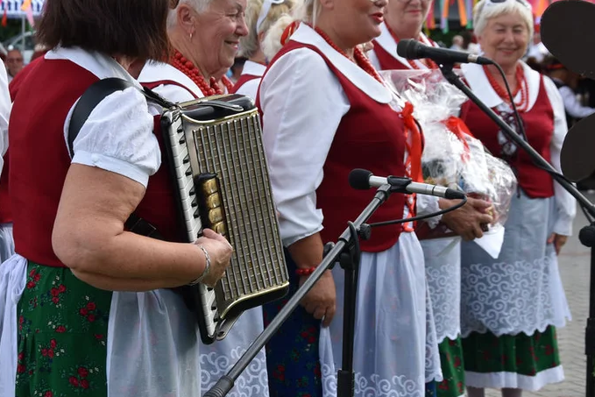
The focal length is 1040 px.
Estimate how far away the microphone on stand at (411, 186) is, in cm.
266.0
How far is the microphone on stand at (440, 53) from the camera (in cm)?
302.7
